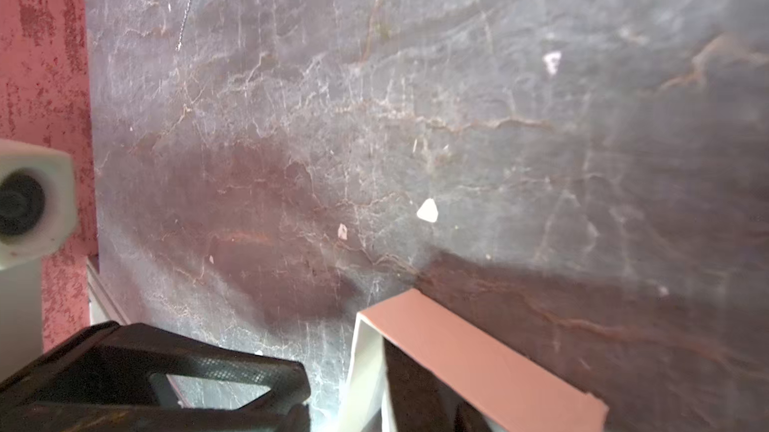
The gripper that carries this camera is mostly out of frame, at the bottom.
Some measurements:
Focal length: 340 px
### Please report the left/right offset of the box at x=473, y=357 from the gripper. Give it in metres.
0.030 m to the right.

### Along the line the hand is pointing, how far ahead of the fingertips does the box at x=473, y=357 lie in metres?
Approx. 0.017 m.

